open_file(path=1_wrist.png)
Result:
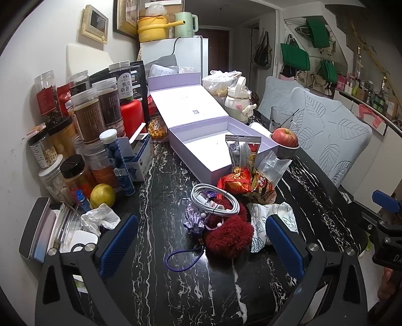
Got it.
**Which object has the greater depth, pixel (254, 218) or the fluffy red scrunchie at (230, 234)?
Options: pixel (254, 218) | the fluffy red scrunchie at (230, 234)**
pixel (254, 218)

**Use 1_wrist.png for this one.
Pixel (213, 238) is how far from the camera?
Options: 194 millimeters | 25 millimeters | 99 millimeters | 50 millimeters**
194 millimeters

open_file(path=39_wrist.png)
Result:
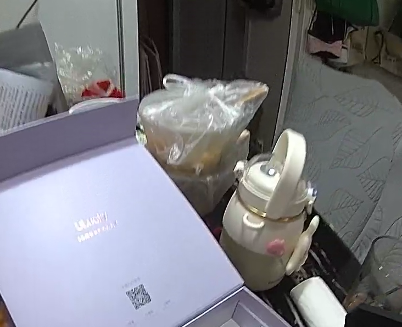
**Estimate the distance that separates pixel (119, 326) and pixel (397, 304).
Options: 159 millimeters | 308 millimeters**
308 millimeters

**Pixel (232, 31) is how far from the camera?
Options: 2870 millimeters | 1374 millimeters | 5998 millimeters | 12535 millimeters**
2870 millimeters

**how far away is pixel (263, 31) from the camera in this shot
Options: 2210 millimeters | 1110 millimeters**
2210 millimeters

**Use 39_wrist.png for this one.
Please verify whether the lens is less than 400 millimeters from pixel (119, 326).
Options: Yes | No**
Yes

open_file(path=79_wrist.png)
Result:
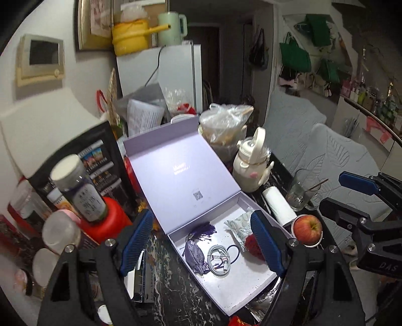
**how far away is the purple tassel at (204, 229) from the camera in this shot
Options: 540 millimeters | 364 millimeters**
364 millimeters

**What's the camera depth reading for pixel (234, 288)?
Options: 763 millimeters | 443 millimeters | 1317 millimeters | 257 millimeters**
257 millimeters

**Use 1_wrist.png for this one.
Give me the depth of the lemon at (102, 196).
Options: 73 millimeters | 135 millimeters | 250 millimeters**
250 millimeters

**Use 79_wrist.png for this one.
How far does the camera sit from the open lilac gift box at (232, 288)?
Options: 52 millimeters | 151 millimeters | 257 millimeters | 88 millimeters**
257 millimeters

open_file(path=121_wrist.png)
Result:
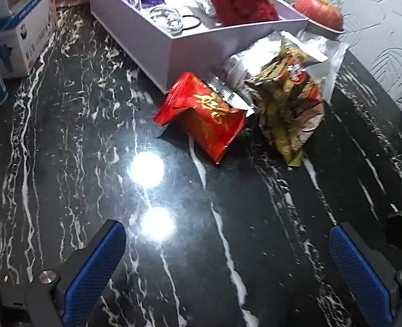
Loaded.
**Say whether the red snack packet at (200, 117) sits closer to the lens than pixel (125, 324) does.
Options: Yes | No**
No

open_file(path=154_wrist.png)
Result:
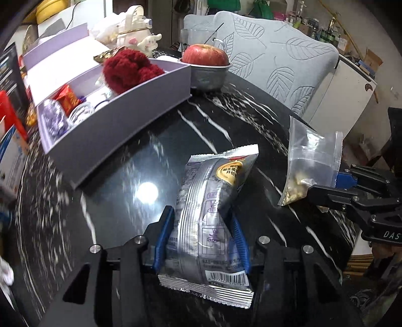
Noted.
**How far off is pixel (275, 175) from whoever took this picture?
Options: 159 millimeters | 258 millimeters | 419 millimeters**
159 millimeters

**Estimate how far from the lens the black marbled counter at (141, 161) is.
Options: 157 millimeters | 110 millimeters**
157 millimeters

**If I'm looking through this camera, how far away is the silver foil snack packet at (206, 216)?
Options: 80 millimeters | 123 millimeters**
80 millimeters

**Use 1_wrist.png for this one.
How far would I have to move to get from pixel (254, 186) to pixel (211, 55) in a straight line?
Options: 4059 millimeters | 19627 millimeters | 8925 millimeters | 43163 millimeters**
4059 millimeters

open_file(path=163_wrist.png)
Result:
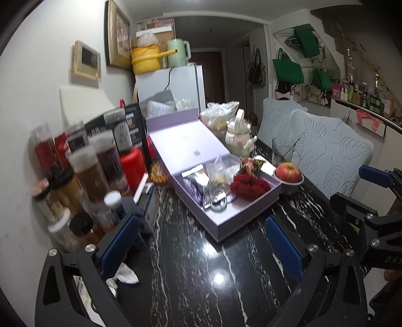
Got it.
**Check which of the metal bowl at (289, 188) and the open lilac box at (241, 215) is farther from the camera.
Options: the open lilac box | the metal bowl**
the metal bowl

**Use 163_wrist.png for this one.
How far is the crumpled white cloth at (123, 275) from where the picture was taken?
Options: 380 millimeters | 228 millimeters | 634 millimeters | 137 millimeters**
228 millimeters

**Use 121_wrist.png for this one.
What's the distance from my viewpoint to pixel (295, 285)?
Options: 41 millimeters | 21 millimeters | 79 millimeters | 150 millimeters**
150 millimeters

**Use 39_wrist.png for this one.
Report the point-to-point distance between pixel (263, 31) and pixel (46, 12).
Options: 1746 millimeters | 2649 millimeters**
1746 millimeters

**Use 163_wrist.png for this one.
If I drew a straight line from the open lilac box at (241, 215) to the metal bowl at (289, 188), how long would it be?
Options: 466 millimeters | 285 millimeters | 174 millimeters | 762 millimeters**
174 millimeters

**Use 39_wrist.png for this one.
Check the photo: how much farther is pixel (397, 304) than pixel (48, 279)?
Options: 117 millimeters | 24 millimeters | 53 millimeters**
53 millimeters

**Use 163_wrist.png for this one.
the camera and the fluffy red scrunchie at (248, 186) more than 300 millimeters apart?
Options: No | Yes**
Yes

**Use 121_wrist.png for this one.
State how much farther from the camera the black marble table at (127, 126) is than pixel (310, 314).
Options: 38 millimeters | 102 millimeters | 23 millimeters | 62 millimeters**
62 millimeters

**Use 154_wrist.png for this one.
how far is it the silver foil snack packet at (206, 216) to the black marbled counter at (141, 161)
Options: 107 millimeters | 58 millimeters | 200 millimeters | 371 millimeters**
107 millimeters

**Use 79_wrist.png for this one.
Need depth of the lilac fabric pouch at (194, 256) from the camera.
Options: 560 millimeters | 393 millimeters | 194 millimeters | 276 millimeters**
276 millimeters

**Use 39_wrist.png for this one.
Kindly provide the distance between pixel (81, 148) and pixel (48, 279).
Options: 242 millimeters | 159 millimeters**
159 millimeters

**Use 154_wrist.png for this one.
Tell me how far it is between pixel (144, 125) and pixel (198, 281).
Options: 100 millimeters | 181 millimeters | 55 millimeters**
181 millimeters

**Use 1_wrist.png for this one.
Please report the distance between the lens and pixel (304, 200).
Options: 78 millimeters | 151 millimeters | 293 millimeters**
293 millimeters

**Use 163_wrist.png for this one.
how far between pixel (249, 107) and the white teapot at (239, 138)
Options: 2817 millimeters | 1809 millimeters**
2817 millimeters

